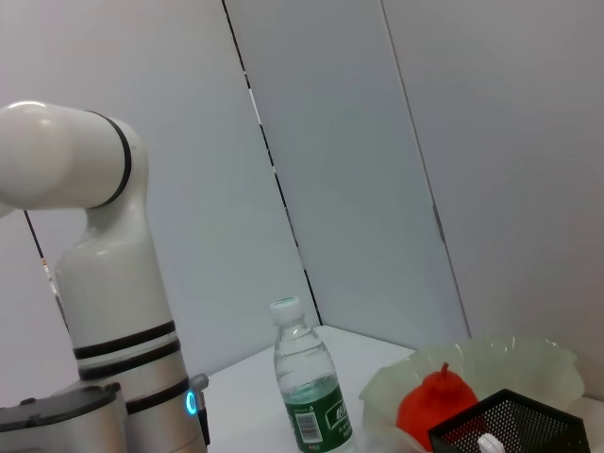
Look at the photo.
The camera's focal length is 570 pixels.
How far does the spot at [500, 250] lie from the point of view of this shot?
Estimated at 61.9 centimetres.
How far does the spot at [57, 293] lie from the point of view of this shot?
Estimated at 87.6 centimetres.
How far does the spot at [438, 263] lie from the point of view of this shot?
Estimated at 71.7 centimetres.
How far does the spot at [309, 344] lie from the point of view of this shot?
Estimated at 57.5 centimetres.
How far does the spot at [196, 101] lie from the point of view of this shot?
Estimated at 97.3 centimetres.
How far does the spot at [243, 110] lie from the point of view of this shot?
Estimated at 101.0 centimetres.
